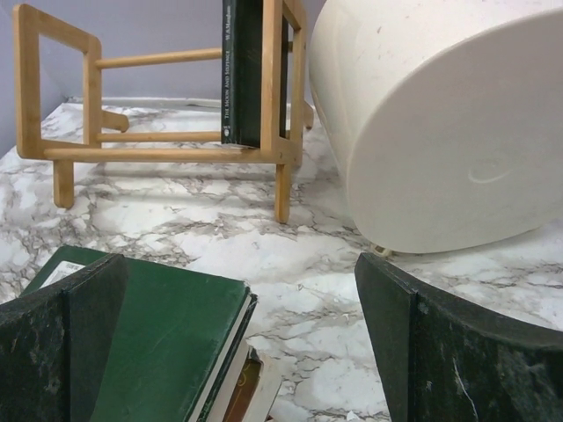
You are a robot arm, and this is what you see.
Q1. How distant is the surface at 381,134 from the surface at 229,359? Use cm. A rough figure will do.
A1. roughly 18 cm

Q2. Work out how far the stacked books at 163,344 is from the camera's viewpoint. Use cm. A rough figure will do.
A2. The stacked books at 163,344 sits about 18 cm away.

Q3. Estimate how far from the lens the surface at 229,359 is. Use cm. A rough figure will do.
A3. Roughly 18 cm from the viewpoint.

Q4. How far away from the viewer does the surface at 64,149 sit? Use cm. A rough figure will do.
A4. It's about 51 cm away.

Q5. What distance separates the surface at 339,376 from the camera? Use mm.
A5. About 346 mm from the camera.

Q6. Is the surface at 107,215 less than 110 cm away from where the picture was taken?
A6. yes

